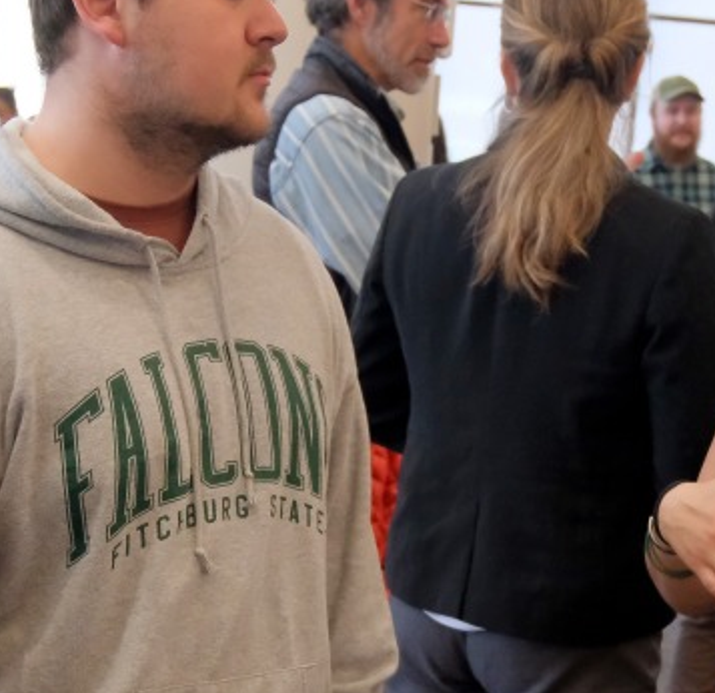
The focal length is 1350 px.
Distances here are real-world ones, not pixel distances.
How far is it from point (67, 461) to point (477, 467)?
0.81m

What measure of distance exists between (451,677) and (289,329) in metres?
0.76

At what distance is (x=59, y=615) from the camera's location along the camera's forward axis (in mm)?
1181

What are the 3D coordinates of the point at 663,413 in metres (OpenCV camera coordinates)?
(0.40, 0.09, 1.74)

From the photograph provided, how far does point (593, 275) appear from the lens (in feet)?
5.81

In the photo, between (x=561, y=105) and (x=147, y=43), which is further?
(x=561, y=105)

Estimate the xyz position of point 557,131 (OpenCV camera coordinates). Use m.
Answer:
(0.27, -0.28, 1.80)

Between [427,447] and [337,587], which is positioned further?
[427,447]

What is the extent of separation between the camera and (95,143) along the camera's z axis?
1274 mm

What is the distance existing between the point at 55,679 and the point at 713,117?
8.22 m

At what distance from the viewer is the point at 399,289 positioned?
1.99 metres

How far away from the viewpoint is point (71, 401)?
1168 mm

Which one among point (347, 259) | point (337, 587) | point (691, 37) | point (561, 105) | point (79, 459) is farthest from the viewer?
point (691, 37)

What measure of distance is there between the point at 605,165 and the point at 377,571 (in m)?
0.65

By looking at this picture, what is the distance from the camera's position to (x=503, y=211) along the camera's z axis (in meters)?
1.81

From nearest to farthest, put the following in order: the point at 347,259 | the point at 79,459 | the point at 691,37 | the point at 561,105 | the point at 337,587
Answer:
the point at 79,459 < the point at 337,587 < the point at 561,105 < the point at 347,259 < the point at 691,37

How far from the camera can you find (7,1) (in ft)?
28.1

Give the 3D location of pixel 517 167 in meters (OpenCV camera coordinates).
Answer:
(0.21, -0.24, 1.82)

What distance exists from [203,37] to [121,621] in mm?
539

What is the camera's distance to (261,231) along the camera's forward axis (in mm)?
1430

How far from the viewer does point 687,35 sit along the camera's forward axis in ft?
28.5

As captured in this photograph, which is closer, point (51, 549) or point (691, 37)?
point (51, 549)

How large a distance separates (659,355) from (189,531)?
2.50 feet
